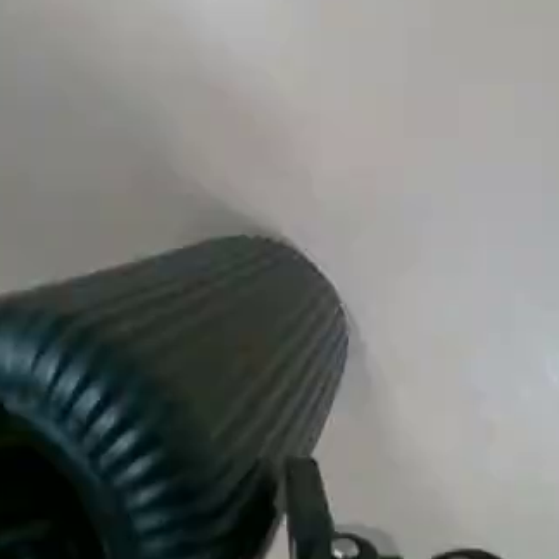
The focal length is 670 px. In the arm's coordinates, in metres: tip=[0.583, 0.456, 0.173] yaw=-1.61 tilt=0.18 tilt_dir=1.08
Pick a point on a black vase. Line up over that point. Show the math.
Black vase: at (175, 373)
Spot straight below the gripper: (203, 485)
Offset right in the picture ≈ 0.000 m
Offset up in the picture ≈ 0.032 m
Picture right, in the arm's axes = (cos(yaw), sin(yaw)) = (cos(-1.61), sin(-1.61)) = (-0.039, -0.999)
Picture up, in the arm's axes = (-sin(yaw), cos(yaw)) = (0.999, -0.039)
Move = offset right × picture right + offset up × picture up = 0.000 × (-0.039, -0.999) + 0.032 × (0.999, -0.039) = (0.032, -0.001) m
New position = tip + move = (0.583, 0.456) + (0.032, -0.001) = (0.615, 0.455) m
Distance to move = √(0.032² + (-0.001)²) = 0.032 m
Lined up before the move (within 0.02 m)? 0.032 ≥ 0.02, so no
